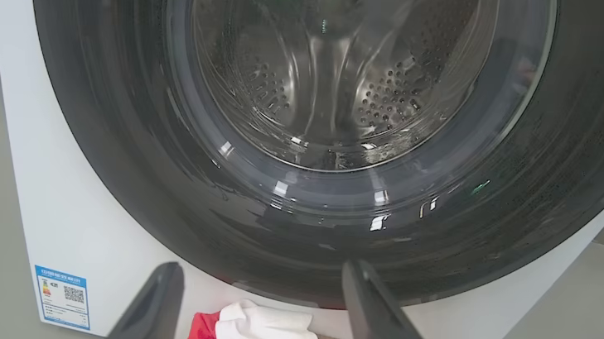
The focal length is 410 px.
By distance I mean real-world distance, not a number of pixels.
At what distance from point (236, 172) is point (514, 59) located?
0.26 metres

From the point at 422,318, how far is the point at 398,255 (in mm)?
138

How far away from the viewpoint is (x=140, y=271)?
17.50 inches

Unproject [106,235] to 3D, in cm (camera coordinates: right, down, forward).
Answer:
(-21.5, 7.1, 42.2)

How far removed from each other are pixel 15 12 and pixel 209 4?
0.16 metres

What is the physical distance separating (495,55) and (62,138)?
0.40 m

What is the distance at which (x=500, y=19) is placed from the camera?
0.36 metres

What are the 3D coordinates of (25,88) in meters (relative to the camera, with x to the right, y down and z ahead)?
(-0.249, -0.074, 0.353)

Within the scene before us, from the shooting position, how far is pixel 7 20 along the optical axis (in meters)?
0.33

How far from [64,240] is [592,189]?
0.52m

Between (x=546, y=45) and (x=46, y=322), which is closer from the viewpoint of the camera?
(x=546, y=45)

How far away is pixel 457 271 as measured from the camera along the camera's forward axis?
0.39 meters

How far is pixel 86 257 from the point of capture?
0.44 meters

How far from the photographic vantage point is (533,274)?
0.44 meters

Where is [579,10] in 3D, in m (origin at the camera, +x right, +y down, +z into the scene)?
(0.207, -0.118, 0.337)

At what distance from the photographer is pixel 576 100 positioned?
358 millimetres

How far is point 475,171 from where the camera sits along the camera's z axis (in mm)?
401

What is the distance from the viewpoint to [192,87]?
377 mm

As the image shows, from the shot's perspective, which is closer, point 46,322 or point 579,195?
point 579,195

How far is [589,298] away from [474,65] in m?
1.09
